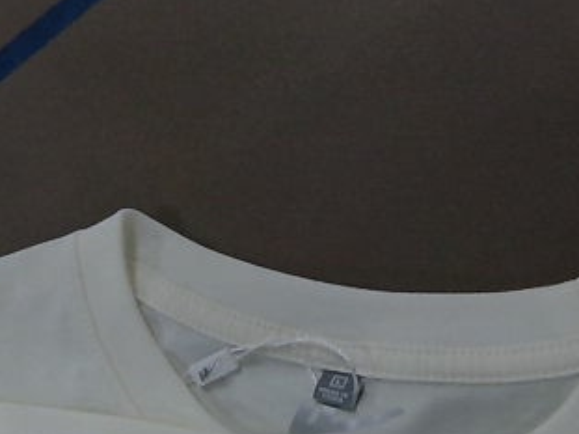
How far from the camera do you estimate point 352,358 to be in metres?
0.282

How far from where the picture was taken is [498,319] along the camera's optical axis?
0.269 m

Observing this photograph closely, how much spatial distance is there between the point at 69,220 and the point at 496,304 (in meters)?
0.155

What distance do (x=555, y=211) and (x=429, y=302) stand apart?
50 millimetres

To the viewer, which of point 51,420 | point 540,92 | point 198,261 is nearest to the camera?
point 540,92

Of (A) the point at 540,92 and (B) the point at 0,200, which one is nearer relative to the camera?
(A) the point at 540,92

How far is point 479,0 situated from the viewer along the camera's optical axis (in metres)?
0.281

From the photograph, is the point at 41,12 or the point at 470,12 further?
the point at 41,12

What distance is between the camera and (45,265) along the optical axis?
31.1cm

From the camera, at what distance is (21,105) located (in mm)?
325

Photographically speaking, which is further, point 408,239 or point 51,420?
point 51,420

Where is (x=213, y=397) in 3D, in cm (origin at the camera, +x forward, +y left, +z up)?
(29.7, 2.6, -6.2)

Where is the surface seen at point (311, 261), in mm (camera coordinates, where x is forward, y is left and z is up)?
(294, -8, -15)

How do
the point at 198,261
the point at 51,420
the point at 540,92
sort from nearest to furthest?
the point at 540,92, the point at 198,261, the point at 51,420

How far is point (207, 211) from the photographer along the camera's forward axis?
0.304m

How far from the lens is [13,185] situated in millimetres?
323

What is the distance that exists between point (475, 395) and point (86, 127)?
16.7 cm

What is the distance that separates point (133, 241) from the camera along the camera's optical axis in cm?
30.2

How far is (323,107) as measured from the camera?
29.5cm

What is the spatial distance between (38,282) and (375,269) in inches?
4.74

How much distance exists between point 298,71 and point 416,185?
0.057m

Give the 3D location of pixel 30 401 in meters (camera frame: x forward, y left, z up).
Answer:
(0.317, 0.094, -0.067)

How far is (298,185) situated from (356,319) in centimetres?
5.0
